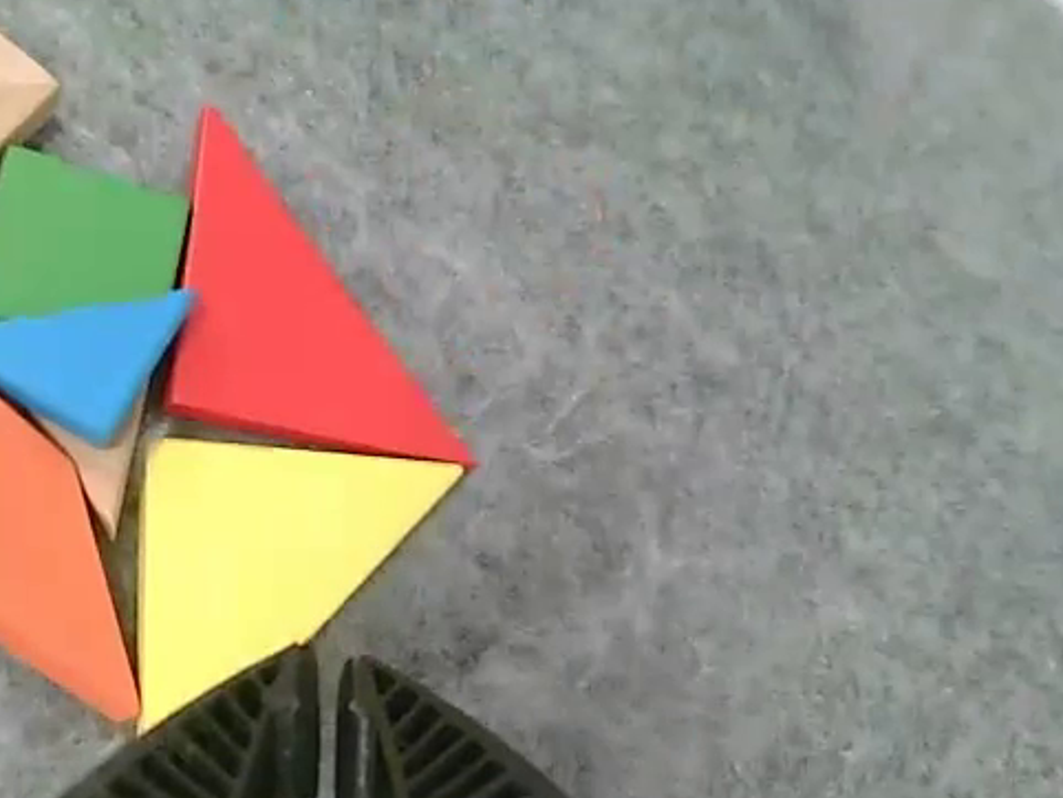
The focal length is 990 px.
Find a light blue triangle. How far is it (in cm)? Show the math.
Position in the image: (73, 360)
Edge pixels: (60, 312), (82, 438)
Apparent size = sqrt((82 - 60)^2 + (438 - 312)^2) = 128 px
Actual size: about 2.3 cm
Depth = focal length * actual size / apparent size = 990 * 2.3 / 128 = 17.8 cm
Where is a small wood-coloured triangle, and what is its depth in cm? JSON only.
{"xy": [109, 472], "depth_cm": 18.5}
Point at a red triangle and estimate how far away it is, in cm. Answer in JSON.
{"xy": [281, 316], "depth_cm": 20.2}
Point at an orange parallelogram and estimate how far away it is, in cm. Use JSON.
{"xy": [7, 525], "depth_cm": 16.5}
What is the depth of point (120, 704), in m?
0.174
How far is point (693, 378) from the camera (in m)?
0.247
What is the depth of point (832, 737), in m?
0.240
